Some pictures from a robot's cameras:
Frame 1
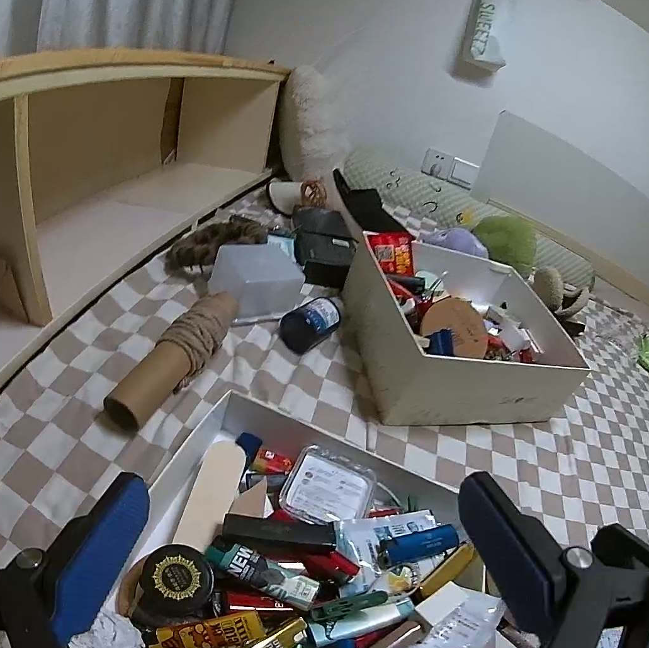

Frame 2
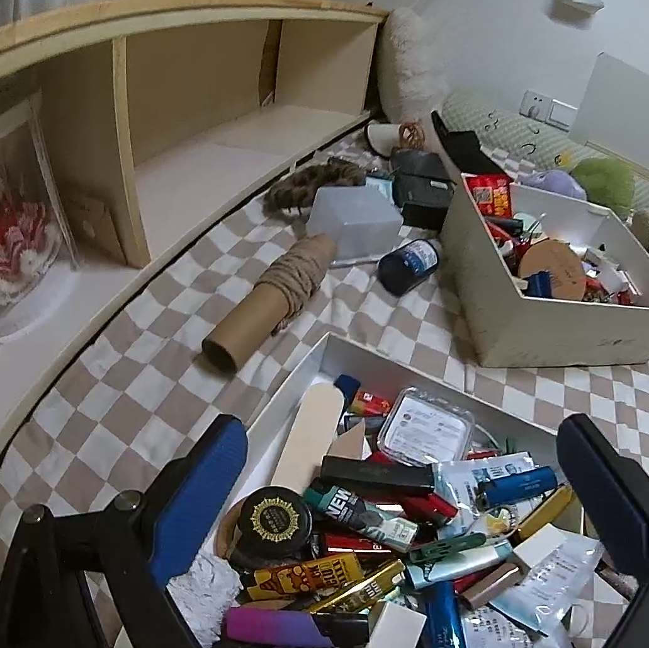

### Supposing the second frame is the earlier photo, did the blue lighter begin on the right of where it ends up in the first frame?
yes

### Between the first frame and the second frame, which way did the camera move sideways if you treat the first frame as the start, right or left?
left

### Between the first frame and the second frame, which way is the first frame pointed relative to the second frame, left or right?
right

